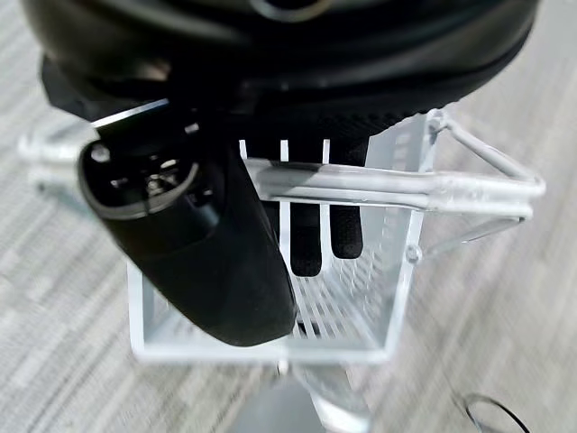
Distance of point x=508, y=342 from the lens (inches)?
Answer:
23.0 in
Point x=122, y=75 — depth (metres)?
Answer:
0.048 m
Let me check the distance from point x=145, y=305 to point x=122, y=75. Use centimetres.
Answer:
26.0 cm
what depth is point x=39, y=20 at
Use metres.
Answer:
0.043 m
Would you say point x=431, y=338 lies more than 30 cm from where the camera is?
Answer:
Yes
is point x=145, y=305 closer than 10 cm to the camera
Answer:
No
